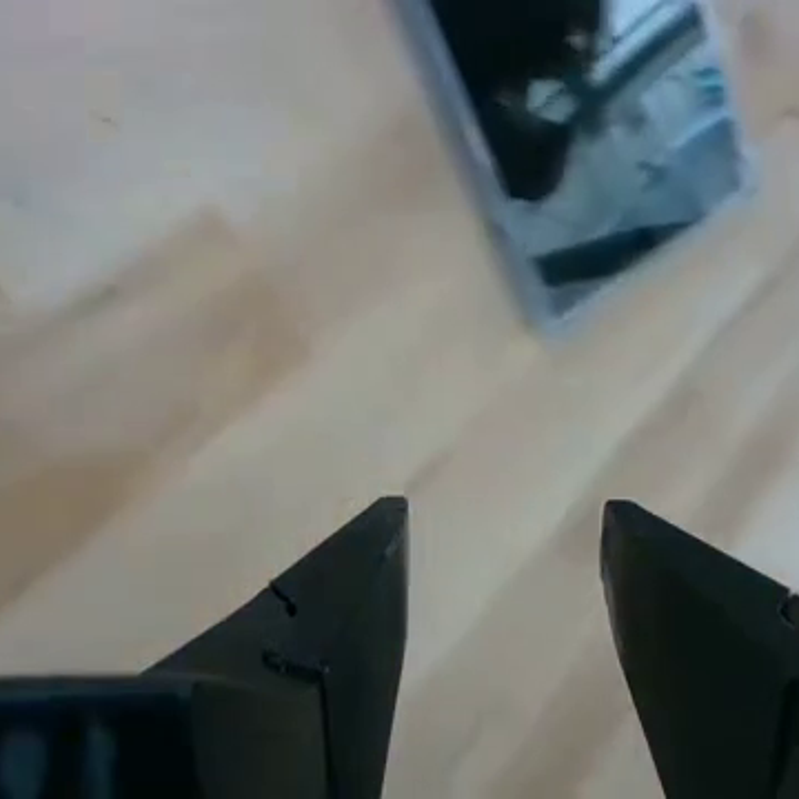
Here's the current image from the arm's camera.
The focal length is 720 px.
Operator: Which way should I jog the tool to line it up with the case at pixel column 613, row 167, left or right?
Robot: Horizontally, the case at pixel column 613, row 167 is offset from the gripper to the right.
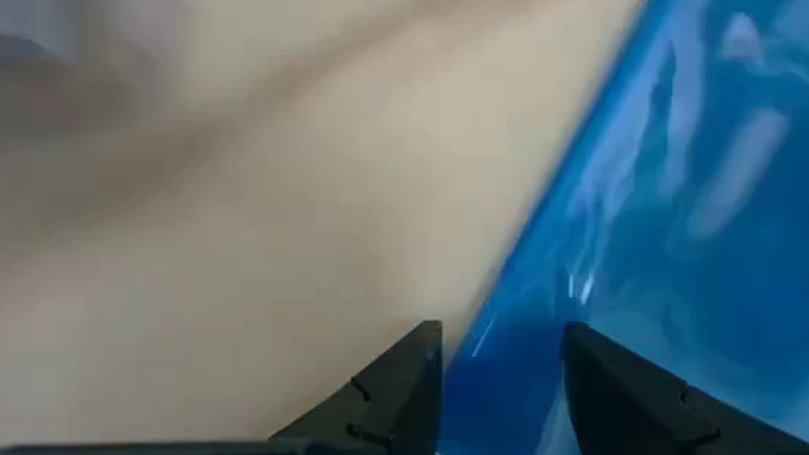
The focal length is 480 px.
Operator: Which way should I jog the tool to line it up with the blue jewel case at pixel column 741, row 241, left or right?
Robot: Horizontally, the blue jewel case at pixel column 741, row 241 is offset from the gripper to the right.
